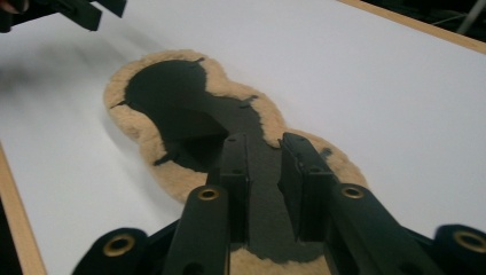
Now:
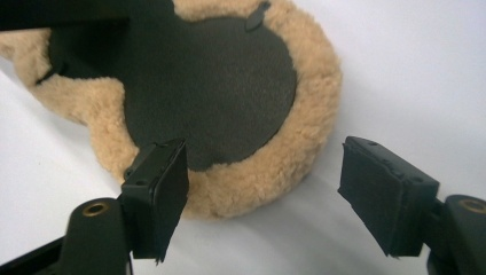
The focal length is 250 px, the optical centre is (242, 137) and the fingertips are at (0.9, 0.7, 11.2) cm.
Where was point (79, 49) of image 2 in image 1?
[190, 146]
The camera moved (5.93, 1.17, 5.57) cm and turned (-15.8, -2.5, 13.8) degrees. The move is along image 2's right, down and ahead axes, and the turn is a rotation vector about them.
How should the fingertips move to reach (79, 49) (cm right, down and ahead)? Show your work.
Match in image 1: (190, 146)
Lens distortion: small
With the camera's turn undone = (190, 146) rotated by (15.8, 2.5, -13.8) degrees = (196, 88)
Shift in x = 196 - 79 = 117 px
Pixels from centre = 196 - 242 = -46 px
Depth = (focal length * move right - pixels from centre * move ahead) / shift = (250 * 5.93 - (-46) * 5.57) / 117 = (1482.5 - (-256.22)) / 117 = 1738.72 / 117 = 14.9 cm
Right of the camera = (x - centre x) * depth / focal length = (79 - 242) * 14.9 / 250 = -9.7 cm
Down from the camera = (y - centre y) * depth / focal length = (49 - 137) * 14.9 / 250 = -5.2 cm
Offset = (right, down, depth) - fingertips = (-9.7, -5.2, 14.9) - (0.9, 0.7, 11.2) = (-10.6, -5.9, 3.7) cm
If I closed now, would that point be between the fingertips? no
